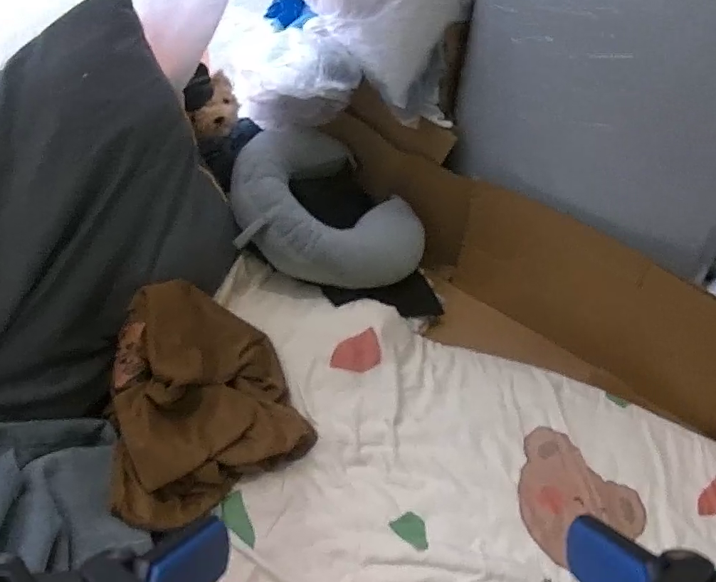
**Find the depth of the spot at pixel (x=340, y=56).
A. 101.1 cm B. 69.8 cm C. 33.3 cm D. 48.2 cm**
B

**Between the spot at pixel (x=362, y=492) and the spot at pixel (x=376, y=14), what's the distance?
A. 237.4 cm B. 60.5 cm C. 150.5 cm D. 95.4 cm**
B

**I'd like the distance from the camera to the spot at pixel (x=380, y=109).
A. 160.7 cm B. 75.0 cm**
B

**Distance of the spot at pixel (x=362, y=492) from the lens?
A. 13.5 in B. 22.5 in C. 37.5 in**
B

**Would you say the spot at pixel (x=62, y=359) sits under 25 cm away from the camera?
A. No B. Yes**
A

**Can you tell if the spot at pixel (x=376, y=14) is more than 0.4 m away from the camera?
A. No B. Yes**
B

